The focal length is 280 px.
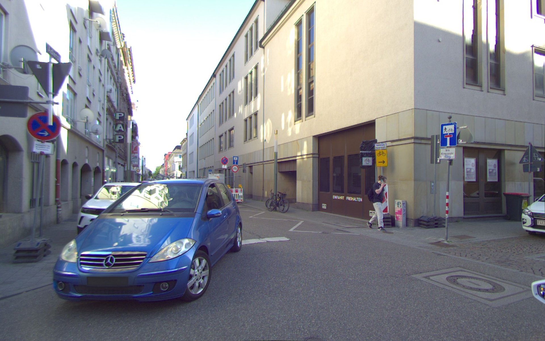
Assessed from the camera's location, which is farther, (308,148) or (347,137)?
(308,148)

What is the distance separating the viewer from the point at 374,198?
9.41m

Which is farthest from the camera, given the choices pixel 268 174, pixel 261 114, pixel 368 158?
pixel 261 114

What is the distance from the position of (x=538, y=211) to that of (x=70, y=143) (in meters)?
17.2

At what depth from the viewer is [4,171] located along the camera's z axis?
7.36 meters

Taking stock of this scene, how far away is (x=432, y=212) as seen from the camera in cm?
984

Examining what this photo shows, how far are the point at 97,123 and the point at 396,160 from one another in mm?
18510

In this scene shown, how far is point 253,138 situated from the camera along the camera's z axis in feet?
80.6

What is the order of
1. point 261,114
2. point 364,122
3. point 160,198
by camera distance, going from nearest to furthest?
point 160,198 → point 364,122 → point 261,114

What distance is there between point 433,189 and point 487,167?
339 centimetres

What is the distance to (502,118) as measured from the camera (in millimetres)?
11473

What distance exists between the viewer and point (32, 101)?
7895 mm

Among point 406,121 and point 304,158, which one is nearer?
point 406,121

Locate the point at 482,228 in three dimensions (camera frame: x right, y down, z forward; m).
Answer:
(6.74, 1.75, 9.05)

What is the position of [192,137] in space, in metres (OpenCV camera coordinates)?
(-17.98, -7.28, 61.25)

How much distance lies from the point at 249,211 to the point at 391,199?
6745 millimetres

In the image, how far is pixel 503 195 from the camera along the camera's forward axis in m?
11.4

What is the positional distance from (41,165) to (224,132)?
2571cm

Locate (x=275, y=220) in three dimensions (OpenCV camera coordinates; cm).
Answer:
(4, 177, 1070)

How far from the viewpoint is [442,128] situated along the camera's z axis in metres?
7.85

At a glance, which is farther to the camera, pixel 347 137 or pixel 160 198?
pixel 347 137

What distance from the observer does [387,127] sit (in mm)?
10692

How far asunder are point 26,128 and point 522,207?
525 inches
